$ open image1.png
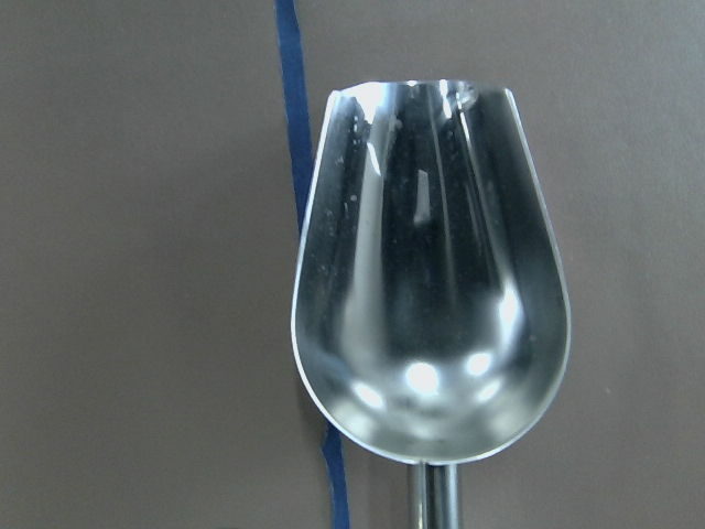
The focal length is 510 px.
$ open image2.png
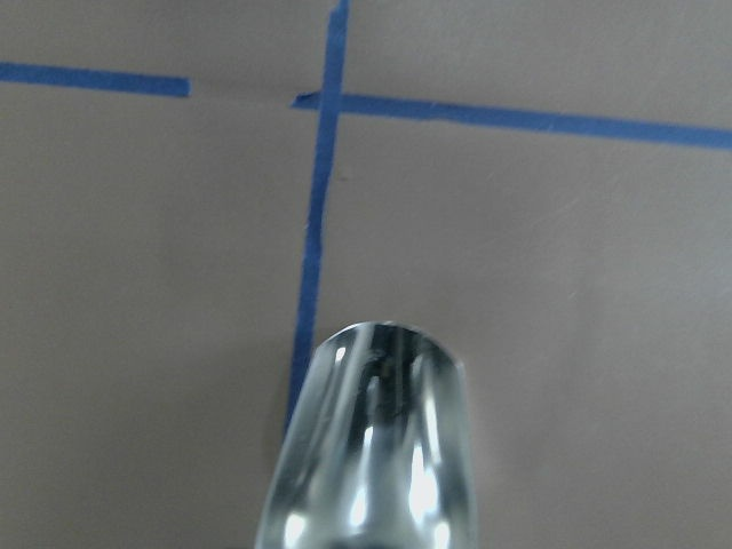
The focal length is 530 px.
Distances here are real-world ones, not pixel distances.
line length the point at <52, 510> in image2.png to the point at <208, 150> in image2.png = 207 millimeters
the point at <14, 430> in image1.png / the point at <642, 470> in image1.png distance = 280 millimeters
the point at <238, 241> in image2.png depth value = 275 millimeters
